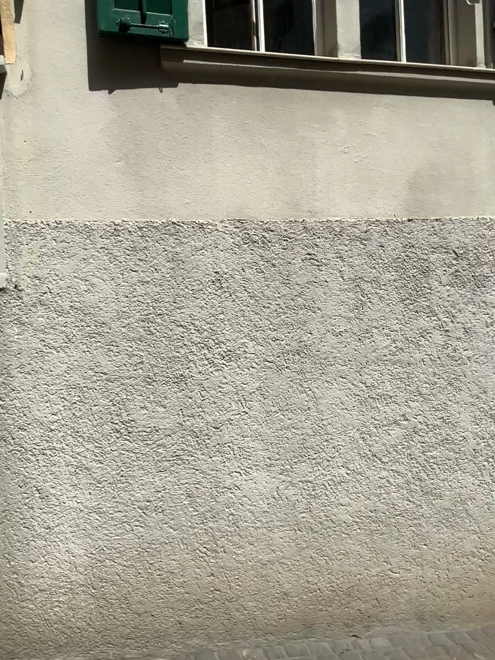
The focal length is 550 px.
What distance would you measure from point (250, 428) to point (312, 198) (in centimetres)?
112

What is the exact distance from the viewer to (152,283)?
242 centimetres

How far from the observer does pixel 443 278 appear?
280 cm

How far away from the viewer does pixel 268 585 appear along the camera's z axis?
2.60 meters

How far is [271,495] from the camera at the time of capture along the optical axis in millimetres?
2594

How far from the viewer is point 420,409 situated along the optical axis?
110 inches

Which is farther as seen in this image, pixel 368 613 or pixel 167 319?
pixel 368 613

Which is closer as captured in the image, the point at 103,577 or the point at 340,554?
the point at 103,577

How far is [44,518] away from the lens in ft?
7.63

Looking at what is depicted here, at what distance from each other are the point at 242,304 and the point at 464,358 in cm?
121

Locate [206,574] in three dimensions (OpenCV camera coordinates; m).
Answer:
(-0.19, 1.13, 2.52)

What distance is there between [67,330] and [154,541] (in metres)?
1.01

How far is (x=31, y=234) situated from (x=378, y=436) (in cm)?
186

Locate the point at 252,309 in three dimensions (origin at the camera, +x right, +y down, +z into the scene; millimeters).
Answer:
(19, -86, 2545)

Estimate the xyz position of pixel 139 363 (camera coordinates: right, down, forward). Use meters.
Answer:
(-0.48, 0.16, 2.42)

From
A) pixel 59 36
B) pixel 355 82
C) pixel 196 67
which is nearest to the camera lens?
pixel 59 36

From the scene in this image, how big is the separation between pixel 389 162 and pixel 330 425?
132 centimetres

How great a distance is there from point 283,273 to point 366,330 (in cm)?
51

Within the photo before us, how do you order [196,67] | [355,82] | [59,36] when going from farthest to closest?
[355,82] → [196,67] → [59,36]

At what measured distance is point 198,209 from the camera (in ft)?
8.11

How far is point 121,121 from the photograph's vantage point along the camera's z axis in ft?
7.78

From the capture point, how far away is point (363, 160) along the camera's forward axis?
2674 millimetres
